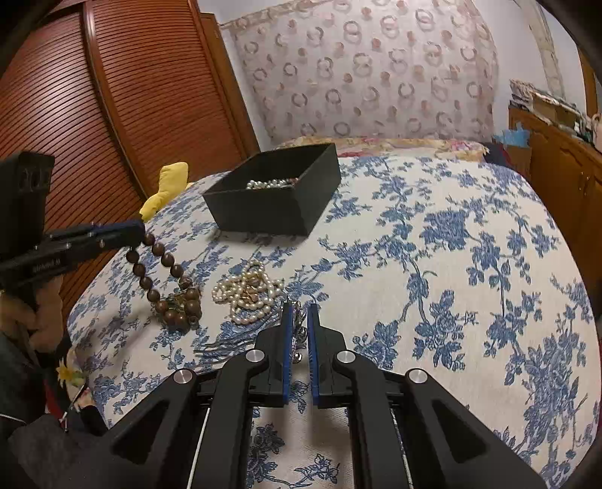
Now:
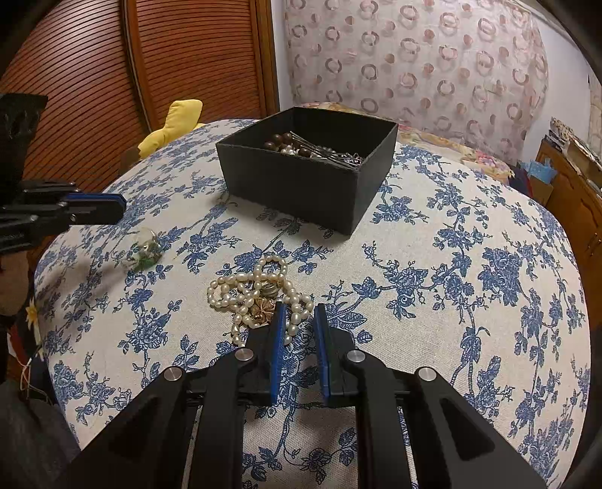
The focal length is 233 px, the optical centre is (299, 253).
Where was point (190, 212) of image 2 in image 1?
[193, 249]
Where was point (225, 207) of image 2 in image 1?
[219, 240]
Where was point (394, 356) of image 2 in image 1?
[347, 305]
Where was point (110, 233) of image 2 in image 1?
[133, 278]
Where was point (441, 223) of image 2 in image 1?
[384, 207]
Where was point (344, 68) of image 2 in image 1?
[309, 99]
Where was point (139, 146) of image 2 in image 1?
[141, 211]
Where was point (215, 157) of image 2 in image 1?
[206, 206]
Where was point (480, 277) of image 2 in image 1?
[421, 235]
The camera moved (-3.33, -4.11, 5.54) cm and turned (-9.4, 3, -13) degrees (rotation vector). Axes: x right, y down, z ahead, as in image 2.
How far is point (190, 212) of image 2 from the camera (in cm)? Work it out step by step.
Match in image 1: (193, 249)
Lens distortion: too large to triangulate
Estimated depth ≈ 20.8 cm
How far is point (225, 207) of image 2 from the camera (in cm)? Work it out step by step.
Match in image 1: (219, 240)
Lens distortion: small
With the camera's turn undone = (219, 240) rotated by (9.4, -3, 13) degrees = (212, 180)
Shift in y = 180 − 207 = -27 px
Pixels from centre = 180 − 253 = -73 px
Depth = (focal length × move down − pixels from centre × move ahead) / shift = (233 × (-4.11) − (-73) × 5.54) / (-27) = (-957.63 − (-404.42)) / (-27) = -553.21 / (-27) = 20.5 cm
